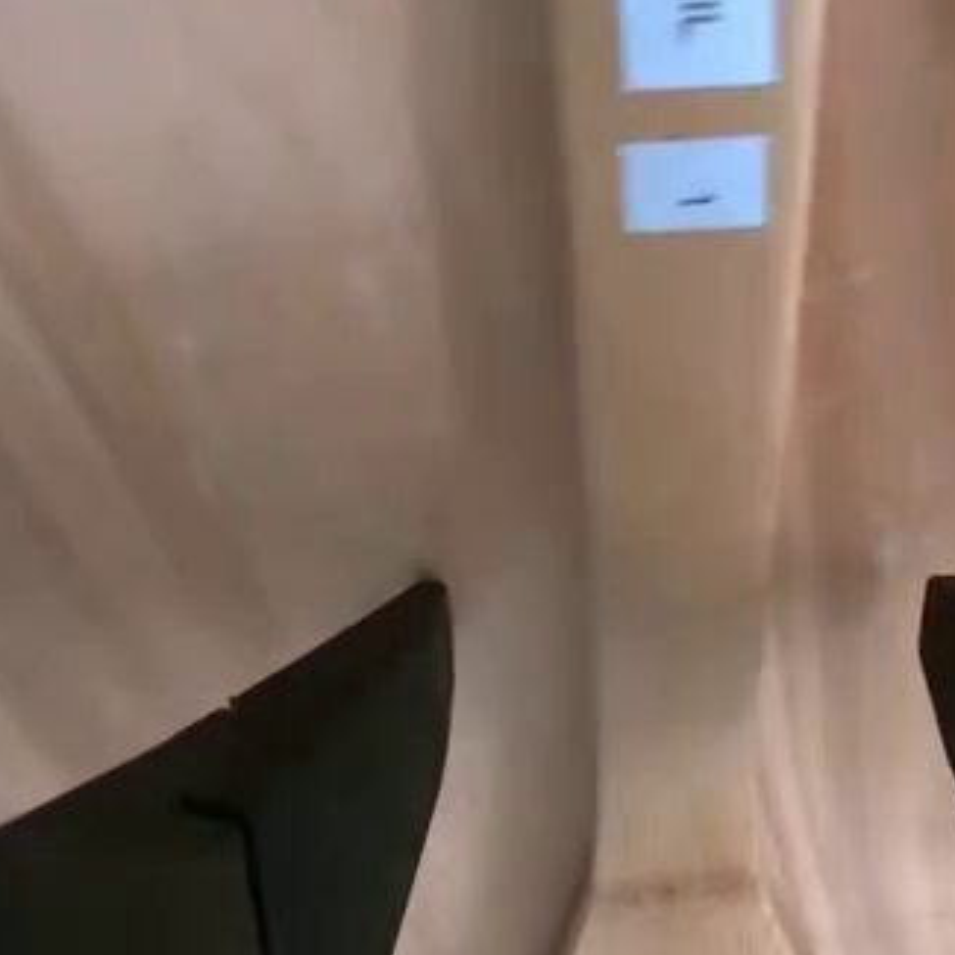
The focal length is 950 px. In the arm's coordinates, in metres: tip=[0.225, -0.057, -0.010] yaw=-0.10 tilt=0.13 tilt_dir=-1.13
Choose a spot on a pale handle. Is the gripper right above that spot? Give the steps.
Pale handle: pixel (671, 451)
Spot straight below the gripper: (707, 609)
Gap right in the picture ≈ -0.005 m
Gap up in the picture ≈ 0.022 m
Picture right, in the arm's axes = (cos(yaw), sin(yaw)) = (cos(-0.10), sin(-0.10)) = (0.995, -0.100)
Picture up, in the arm's axes = (-sin(yaw), cos(yaw)) = (0.100, 0.995)
Move = gap right · picture right + gap up · picture up = -0.005 · (0.995, -0.100) + 0.022 · (0.100, 0.995) = (-0.003, 0.022) m
Goal = tip + move = (0.225, -0.057) + (-0.003, 0.022) = (0.222, -0.035) m
Distance to move = √((-0.003)² + 0.022²) = 0.022 m
Lined up (within 0.02 m)? 0.022 ≥ 0.02, so no
